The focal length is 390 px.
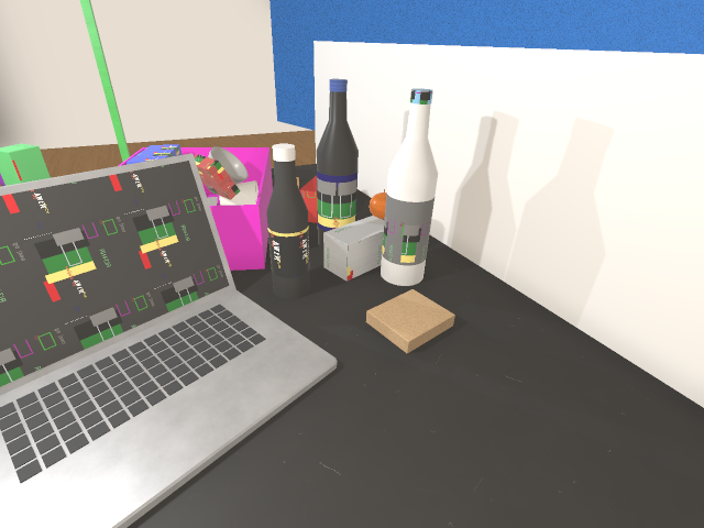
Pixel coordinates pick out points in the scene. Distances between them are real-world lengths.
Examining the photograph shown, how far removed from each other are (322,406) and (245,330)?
15.8 cm

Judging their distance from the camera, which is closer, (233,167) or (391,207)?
(391,207)

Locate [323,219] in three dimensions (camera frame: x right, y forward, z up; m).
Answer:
(-0.053, 0.730, 0.084)

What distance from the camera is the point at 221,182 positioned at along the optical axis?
75.1 centimetres

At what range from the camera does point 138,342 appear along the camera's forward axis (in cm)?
49.5

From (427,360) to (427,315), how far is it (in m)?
0.072

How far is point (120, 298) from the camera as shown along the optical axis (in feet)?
1.622

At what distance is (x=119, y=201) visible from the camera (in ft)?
1.597

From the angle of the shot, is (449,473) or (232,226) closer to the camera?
(449,473)

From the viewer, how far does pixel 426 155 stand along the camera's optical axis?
561 millimetres

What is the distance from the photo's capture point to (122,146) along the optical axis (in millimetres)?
2003

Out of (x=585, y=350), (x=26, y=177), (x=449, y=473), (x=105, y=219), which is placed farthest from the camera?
(x=26, y=177)

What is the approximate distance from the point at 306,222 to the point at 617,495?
0.466 m

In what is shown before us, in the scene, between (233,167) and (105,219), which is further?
(233,167)

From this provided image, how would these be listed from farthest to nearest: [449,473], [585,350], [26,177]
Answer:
1. [26,177]
2. [585,350]
3. [449,473]

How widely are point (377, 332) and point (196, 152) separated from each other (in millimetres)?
690

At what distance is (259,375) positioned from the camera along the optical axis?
45.4 centimetres

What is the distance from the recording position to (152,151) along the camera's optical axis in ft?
2.668

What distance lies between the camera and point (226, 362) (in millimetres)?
470

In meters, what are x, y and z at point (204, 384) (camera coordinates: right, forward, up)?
(-0.169, 0.440, -0.137)

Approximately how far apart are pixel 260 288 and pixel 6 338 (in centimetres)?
31.3

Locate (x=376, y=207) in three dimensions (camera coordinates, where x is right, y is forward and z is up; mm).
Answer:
(56, 865, 127)

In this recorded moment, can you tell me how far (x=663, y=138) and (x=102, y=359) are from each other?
697 millimetres
